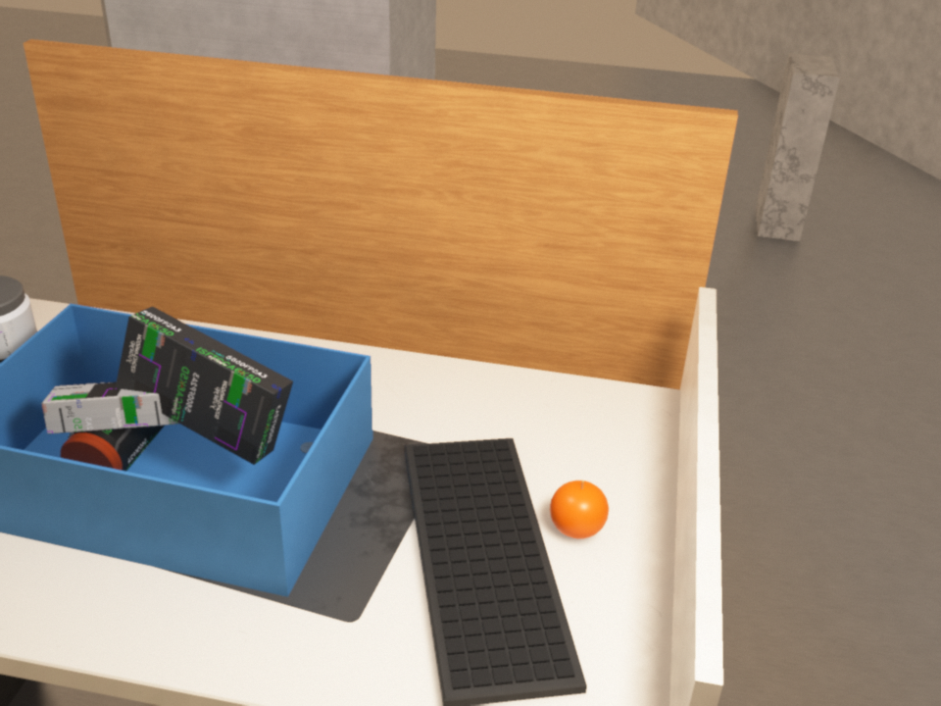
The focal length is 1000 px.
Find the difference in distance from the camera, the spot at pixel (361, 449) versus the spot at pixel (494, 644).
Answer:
I'd say 23.0 cm.
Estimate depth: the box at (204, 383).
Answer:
I'd estimate 103.0 cm.
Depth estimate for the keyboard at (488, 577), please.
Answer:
It's roughly 99.3 cm from the lens.
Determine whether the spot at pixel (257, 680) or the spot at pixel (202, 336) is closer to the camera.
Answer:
The spot at pixel (257, 680), by the look of it.
